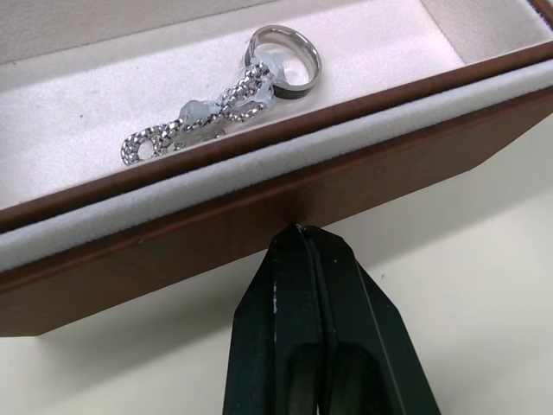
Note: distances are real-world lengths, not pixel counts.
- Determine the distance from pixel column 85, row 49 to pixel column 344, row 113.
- 11 cm.
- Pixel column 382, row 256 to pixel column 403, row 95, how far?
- 6 cm.
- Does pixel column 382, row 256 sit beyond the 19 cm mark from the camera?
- No.
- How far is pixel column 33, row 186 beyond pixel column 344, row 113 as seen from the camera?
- 4 cm.
